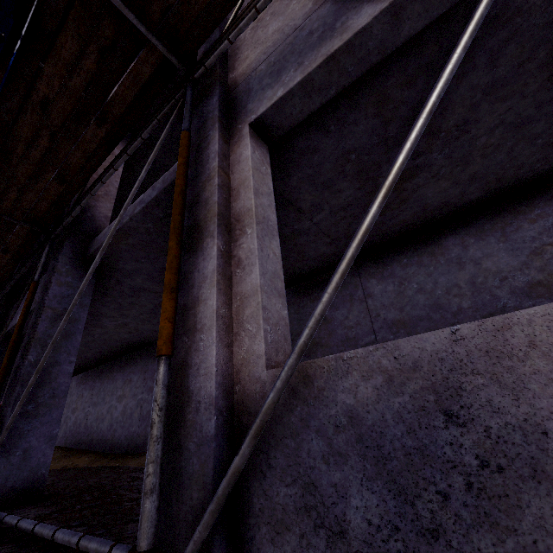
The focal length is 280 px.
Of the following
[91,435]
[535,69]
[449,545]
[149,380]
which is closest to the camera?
[449,545]

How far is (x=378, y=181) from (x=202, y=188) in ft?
8.98

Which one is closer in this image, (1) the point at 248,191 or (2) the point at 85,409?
(1) the point at 248,191

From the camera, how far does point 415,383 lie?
107cm

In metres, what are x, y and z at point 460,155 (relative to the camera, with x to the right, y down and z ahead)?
(2.48, -1.62, 3.72)

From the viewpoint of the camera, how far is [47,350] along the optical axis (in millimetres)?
3125

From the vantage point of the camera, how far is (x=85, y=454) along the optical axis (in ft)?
31.2

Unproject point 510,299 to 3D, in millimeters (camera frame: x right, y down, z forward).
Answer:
(3500, 343, 4141)

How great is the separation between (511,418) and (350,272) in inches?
203

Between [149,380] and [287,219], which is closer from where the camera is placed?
[287,219]

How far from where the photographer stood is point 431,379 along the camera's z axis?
1.04m

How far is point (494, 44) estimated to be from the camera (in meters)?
2.60

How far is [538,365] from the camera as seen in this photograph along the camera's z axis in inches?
34.7

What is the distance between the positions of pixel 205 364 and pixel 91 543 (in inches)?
40.8

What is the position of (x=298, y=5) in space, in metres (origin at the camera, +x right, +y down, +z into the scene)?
(0.22, -2.68, 2.73)

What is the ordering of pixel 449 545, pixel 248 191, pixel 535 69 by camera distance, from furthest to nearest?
pixel 535 69, pixel 248 191, pixel 449 545

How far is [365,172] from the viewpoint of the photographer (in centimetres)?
382

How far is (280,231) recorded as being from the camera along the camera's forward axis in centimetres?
480

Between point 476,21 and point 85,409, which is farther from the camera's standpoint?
point 85,409

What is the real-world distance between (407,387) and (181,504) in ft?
4.13

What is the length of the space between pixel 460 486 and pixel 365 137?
11.2 feet

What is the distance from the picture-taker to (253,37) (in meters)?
3.16

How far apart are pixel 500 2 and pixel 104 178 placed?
4716 mm
